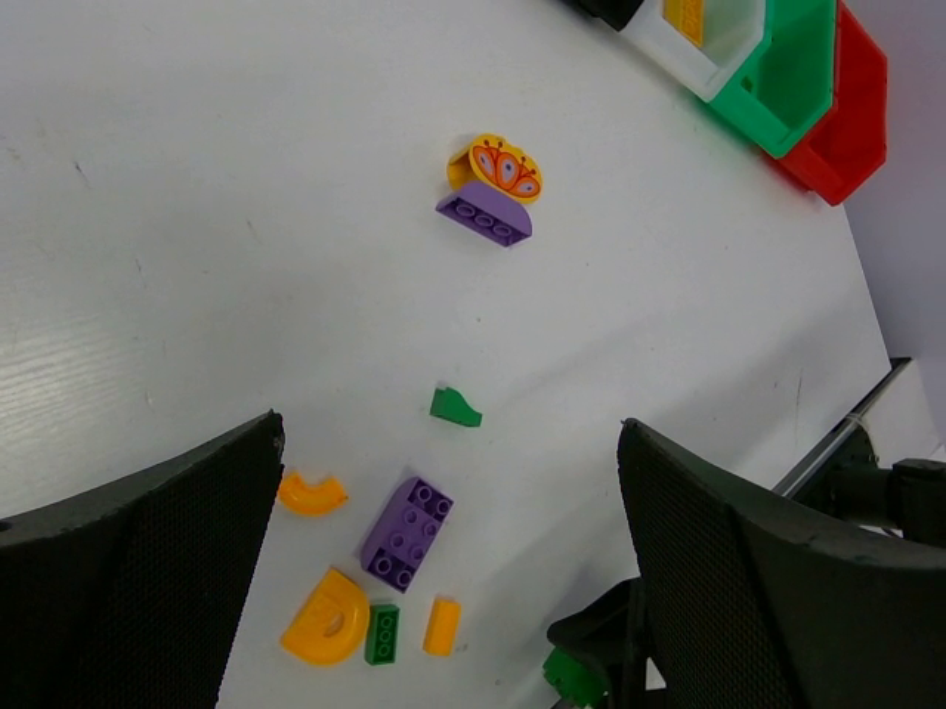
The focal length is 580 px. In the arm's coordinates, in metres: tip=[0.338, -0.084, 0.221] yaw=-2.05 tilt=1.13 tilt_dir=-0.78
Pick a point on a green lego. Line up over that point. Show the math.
Green lego: pixel (382, 631)
Spot straight below the gripper: (265, 439)
Error right in the picture ≈ 0.074 m
Error up in the picture ≈ -0.114 m
Picture right, in the arm's axes = (cos(yaw), sin(yaw)) = (cos(-2.05), sin(-2.05)) = (-0.461, -0.887)
Picture up, in the arm's axes = (-sin(yaw), cos(yaw)) = (0.887, -0.461)
Move = error right * picture right + error up * picture up = 0.074 * (-0.461, -0.887) + (-0.114) * (0.887, -0.461) = (-0.135, -0.013) m
New position = tip + move = (0.338, -0.084) + (-0.135, -0.013) = (0.203, -0.097) m
Distance to move = sqrt((-0.135)^2 + (-0.013)^2) = 0.136 m
Lined up before moving (within 0.02 m)? 0.136 >= 0.02, so no
